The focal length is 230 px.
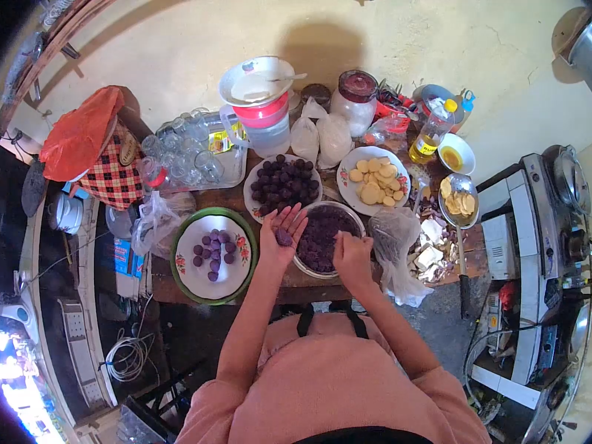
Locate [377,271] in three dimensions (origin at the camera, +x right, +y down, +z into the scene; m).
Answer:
(0.213, 0.130, 0.562)

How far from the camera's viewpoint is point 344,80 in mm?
493

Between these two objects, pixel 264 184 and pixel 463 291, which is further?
pixel 463 291

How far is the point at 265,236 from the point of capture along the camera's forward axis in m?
0.426

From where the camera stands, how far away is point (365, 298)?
37.3 cm

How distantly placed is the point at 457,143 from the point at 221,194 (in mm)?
792

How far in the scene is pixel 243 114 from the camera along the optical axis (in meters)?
0.475

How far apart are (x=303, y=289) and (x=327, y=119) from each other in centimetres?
44.0

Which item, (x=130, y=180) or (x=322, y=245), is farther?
(x=130, y=180)

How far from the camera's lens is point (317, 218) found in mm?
569

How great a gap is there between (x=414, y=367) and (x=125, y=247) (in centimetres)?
142.0

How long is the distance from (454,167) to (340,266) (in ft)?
1.834

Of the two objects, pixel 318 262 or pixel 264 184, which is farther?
pixel 264 184

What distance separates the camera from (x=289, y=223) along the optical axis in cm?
46.5

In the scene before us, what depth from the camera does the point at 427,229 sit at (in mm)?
550

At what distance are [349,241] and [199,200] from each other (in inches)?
18.81

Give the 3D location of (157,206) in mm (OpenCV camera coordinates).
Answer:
(-355, -41, 506)

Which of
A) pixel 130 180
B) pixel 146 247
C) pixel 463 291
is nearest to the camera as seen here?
pixel 146 247

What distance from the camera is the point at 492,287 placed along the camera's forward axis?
1202 millimetres

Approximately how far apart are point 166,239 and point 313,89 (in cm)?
60.8

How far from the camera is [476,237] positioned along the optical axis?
22.86 inches

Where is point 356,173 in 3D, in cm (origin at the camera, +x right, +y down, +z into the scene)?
(16.9, -13.8, 62.0)

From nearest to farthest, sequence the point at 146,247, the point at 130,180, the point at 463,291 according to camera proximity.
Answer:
the point at 146,247 < the point at 130,180 < the point at 463,291
